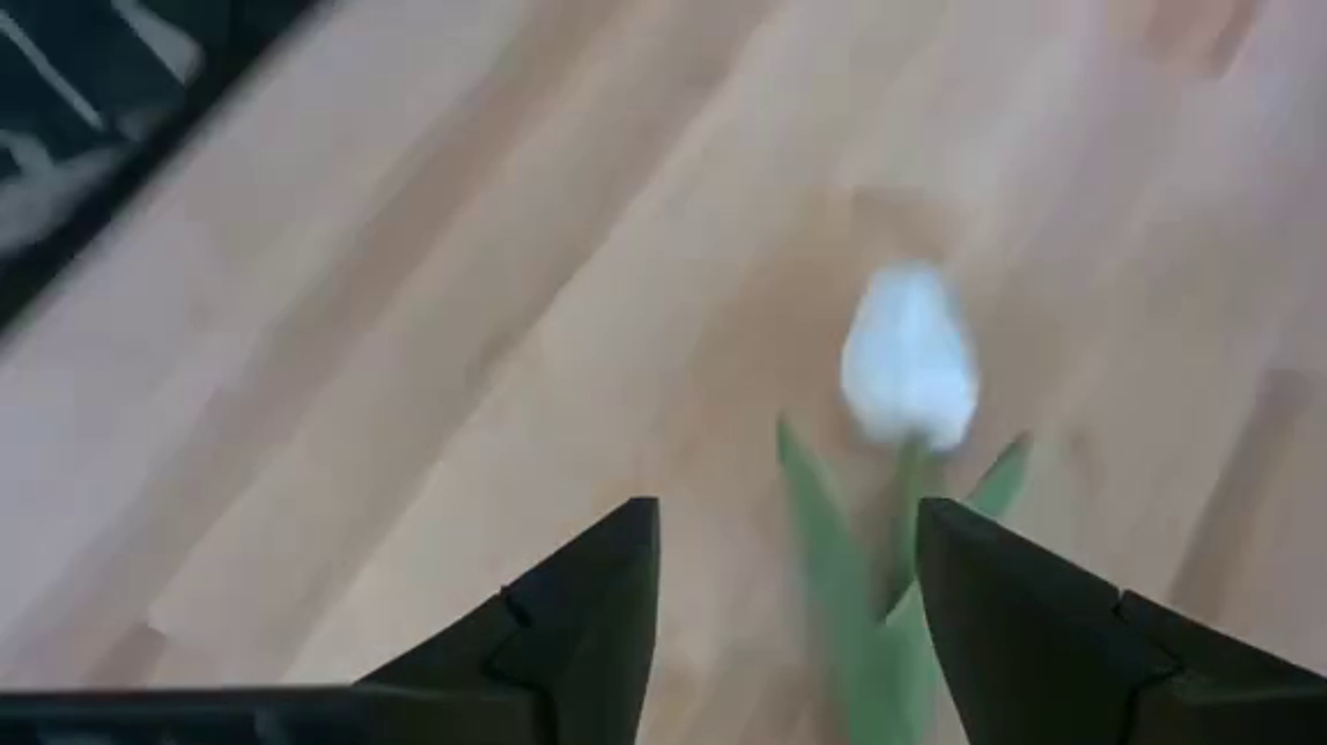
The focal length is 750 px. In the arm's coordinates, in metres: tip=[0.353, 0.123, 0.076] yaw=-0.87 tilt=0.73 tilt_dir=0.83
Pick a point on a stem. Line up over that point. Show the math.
Stem: pixel (859, 658)
Spot straight below the gripper: (814, 603)
Offset right in the picture ~ 0.011 m
Offset up in the picture ~ -0.013 m
Picture right, in the arm's axes = (cos(yaw), sin(yaw)) = (cos(-0.87), sin(-0.87)) = (0.645, -0.764)
Picture up, in the arm's axes = (-sin(yaw), cos(yaw)) = (0.764, 0.645)
Move = offset right * picture right + offset up * picture up = 0.011 * (0.645, -0.764) + (-0.013) * (0.764, 0.645) = (-0.003, -0.017) m
Goal = tip + move = (0.353, 0.123) + (-0.003, -0.017) = (0.350, 0.106) m
Length of the move = sqrt((-0.003)**2 + (-0.017)**2) = 0.017 m
Already lined up (within 0.02 m)? 0.017 < 0.02, so yes
